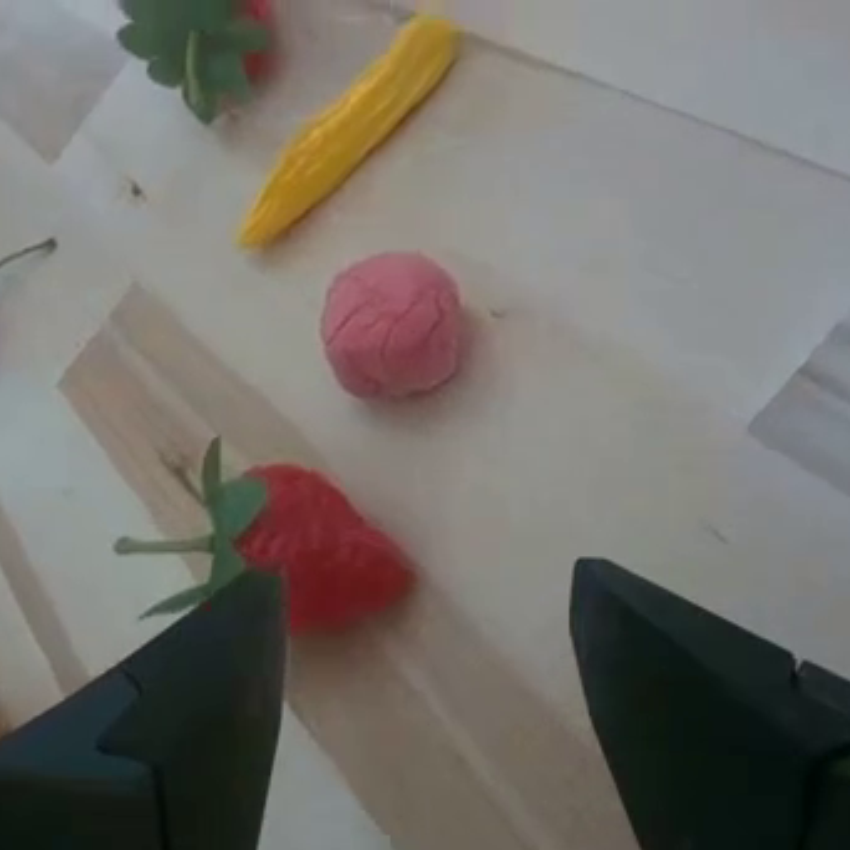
[INFO] claw alignment to the pink ball @ x=391, y=311 (millimeters; count right and up as positive): [-4, +28]
[INFO] end effector lateral offset to the strawberry @ x=292, y=533 (millimeters; use signs: + is right): -21
[INFO] the pink ball @ x=391, y=311 depth value (millimeters): 146
[INFO] up-down alignment to the yellow pod, tool frame (millimeters; positive means up): +59
